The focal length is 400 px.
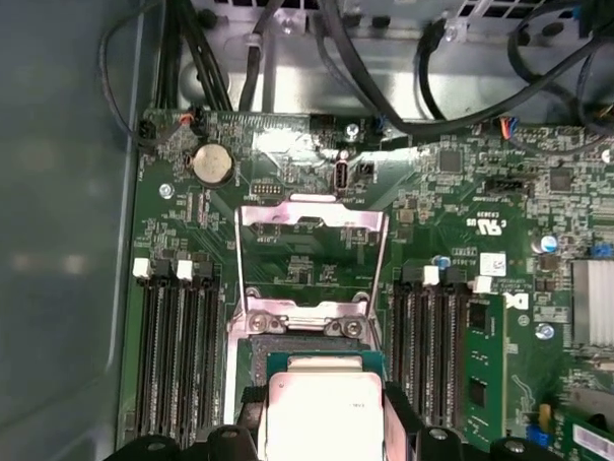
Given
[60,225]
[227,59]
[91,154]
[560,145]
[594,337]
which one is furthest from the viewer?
[227,59]

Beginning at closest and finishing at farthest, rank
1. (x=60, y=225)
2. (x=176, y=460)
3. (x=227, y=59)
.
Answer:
1. (x=176, y=460)
2. (x=60, y=225)
3. (x=227, y=59)

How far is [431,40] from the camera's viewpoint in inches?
8.84

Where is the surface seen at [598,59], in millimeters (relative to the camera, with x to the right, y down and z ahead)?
(160, -94, 223)

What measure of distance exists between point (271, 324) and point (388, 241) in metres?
0.07

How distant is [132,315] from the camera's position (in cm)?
19.7

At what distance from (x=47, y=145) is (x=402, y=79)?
18.0 centimetres

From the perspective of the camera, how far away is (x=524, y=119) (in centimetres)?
22.7

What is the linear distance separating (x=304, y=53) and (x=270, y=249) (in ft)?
0.38

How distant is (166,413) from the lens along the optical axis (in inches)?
7.56

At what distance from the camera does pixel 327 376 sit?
148 millimetres

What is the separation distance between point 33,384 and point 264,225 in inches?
4.52

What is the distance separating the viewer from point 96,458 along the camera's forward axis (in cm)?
18.2

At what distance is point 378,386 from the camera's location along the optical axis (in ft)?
0.48

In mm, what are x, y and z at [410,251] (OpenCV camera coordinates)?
(53, 11, 205)

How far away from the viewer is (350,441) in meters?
0.14

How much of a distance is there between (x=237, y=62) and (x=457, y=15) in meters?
0.12

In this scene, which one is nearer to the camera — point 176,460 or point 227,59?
point 176,460

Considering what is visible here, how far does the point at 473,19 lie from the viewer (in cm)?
22.7

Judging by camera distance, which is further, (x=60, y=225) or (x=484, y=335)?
(x=484, y=335)

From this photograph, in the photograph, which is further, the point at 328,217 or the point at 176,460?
the point at 328,217

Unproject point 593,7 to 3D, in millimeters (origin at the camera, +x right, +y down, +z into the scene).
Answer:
(118, -92, 168)

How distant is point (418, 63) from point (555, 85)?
71 millimetres
